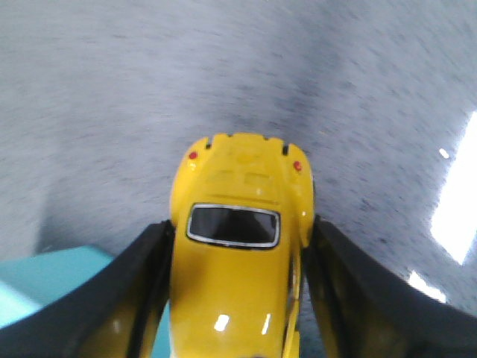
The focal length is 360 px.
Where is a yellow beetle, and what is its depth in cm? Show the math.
Location: (242, 210)
Endpoints: (175, 245), (307, 246)
Size in the image = √((307 - 175)² + (246 - 245)²) = 132 px
Actual size ≈ 4.1 cm
Depth = focal length · actual size / size in the image = 360 · 4.1 / 132 = 11.2 cm
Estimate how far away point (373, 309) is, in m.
0.073
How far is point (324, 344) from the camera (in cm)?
10.3
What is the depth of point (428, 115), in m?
0.221
